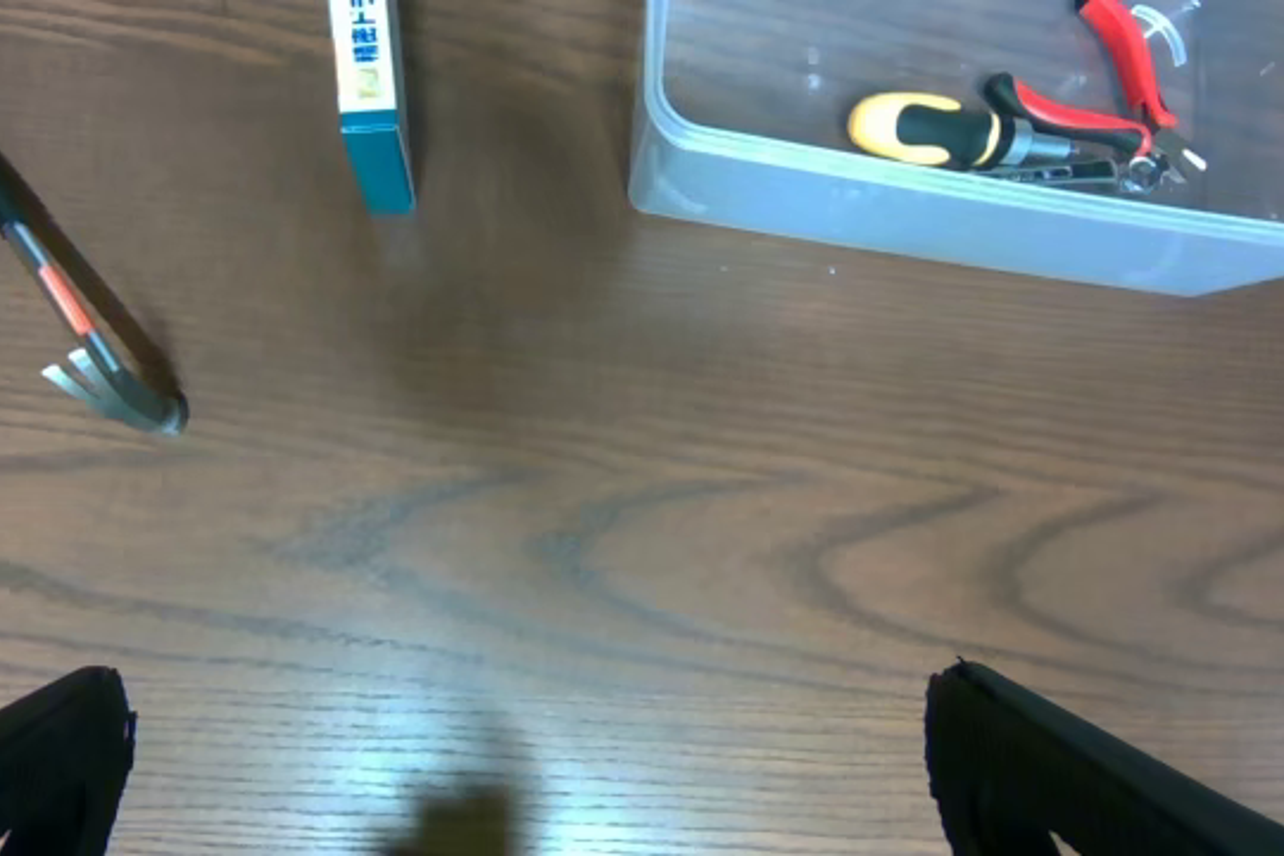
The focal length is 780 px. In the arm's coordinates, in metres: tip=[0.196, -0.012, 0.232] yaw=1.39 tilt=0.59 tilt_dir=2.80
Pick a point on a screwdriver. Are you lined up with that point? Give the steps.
Screwdriver: at (919, 129)
Where the gripper would land: (488, 576)
Offset right in the picture ≈ 0.186 m
Offset up in the picture ≈ 0.198 m
Picture right, in the arm's axes = (cos(yaw), sin(yaw)) = (cos(1.39), sin(1.39)) = (0.180, 0.984)
Picture up, in the arm's axes = (-sin(yaw), cos(yaw)) = (-0.984, 0.180)
Move = offset right × picture right + offset up × picture up = 0.186 × (0.180, 0.984) + 0.198 × (-0.984, 0.180) = (-0.161, 0.219) m
New position = tip + move = (0.196, -0.012) + (-0.161, 0.219) = (0.035, 0.207) m
Length of the move = √((-0.161)² + 0.219²) = 0.272 m
Lined up (within 0.02 m)? 0.272 ≥ 0.02, so no
